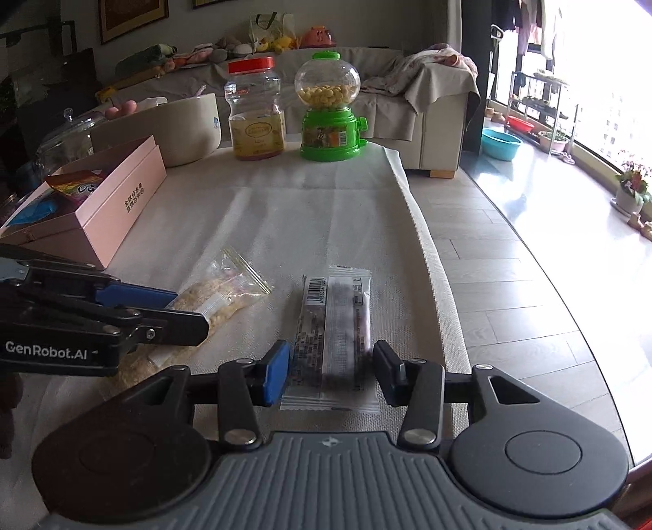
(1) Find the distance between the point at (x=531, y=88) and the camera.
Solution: 232.2 centimetres
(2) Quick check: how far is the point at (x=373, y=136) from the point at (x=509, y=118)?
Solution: 251.8 centimetres
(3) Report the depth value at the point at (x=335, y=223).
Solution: 26.8 centimetres
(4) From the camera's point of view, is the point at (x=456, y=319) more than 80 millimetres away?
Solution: yes
